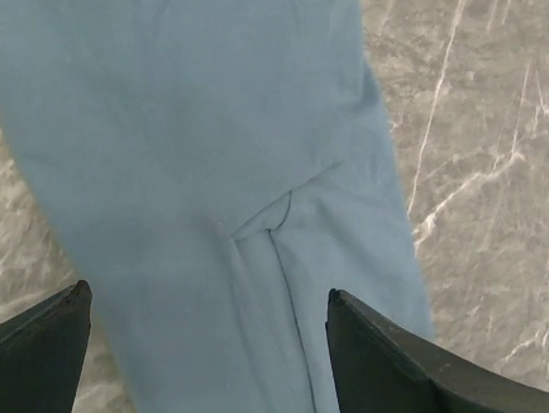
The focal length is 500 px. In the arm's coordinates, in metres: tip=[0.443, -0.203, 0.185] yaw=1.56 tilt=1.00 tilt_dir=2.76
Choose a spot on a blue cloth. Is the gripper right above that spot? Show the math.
Blue cloth: at (176, 80)
Going straight down, the gripper lands at: (82, 271)
Error right in the picture ≈ 0.057 m
Error up in the picture ≈ 0.123 m
Picture right, in the arm's axes = (cos(yaw), sin(yaw)) = (cos(1.56), sin(1.56)) = (0.011, 1.000)
Picture up, in the arm's axes = (-sin(yaw), cos(yaw)) = (-1.000, 0.011)
Move = error right × picture right + error up × picture up = 0.057 × (0.011, 1.000) + 0.123 × (-1.000, 0.011) = (-0.122, 0.058) m
New position = tip + move = (0.443, -0.203) + (-0.122, 0.058) = (0.321, -0.145) m
Length of the move = √((-0.122)² + 0.058²) = 0.135 m
Lined up (within 0.02 m)? 0.135 ≥ 0.02, so no
